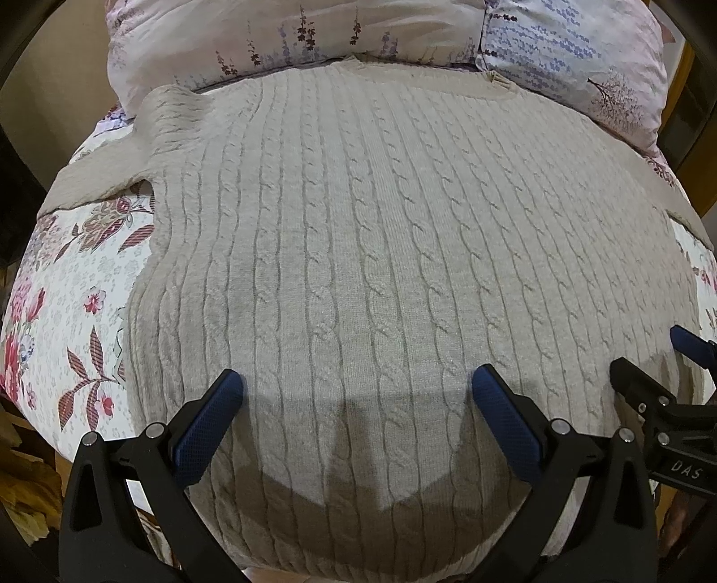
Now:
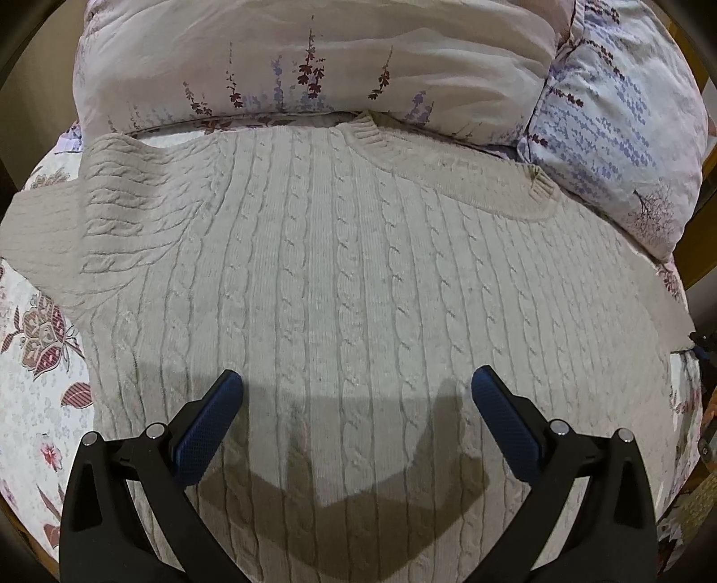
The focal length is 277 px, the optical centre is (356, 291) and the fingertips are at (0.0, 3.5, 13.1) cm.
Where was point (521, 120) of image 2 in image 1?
[470, 41]
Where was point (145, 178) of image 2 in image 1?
[197, 109]
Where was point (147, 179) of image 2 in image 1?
[199, 110]
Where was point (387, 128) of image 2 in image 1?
[368, 62]
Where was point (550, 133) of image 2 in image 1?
[496, 46]
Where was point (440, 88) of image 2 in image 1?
[399, 27]
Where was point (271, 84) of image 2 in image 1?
[280, 44]
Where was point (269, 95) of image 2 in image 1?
[279, 52]
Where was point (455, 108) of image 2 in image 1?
[414, 39]
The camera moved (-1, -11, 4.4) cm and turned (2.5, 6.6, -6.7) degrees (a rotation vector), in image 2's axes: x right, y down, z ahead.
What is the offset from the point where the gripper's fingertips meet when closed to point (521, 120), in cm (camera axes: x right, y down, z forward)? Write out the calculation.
Same point in image 1: (470, 41)
Lens distortion: too large to triangulate
Depth by eye ≈ 18.9 cm
Right of the camera ≈ 15.5 cm
Down from the camera ≈ -16.1 cm
From the fingertips = (right, down, depth) - fingertips = (15.5, -16.1, 18.9) - (0.0, 3.5, 13.1) = (15.5, -19.6, 5.8) cm
Would the fingertips close on that exact spot? no
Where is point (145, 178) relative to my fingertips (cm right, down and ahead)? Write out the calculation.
Same point in image 1: (197, 109)
Lens distortion: too large to triangulate
Depth by eye ≈ 13.7 cm
Right of the camera ≈ -14.6 cm
Down from the camera ≈ -7.8 cm
From the fingertips = (right, down, depth) - fingertips = (-14.6, -7.8, 13.7) - (0.0, 3.5, 13.1) = (-14.6, -11.3, 0.6) cm
Would the fingertips close on that exact spot? no
